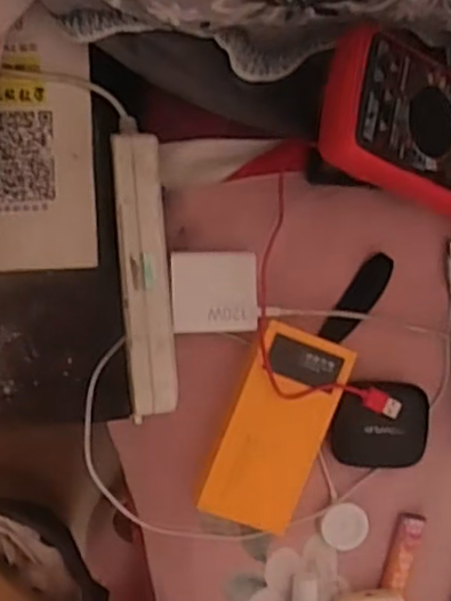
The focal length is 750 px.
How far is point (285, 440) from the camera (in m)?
0.529
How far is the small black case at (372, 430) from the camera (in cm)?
56.4
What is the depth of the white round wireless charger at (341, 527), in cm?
57.8
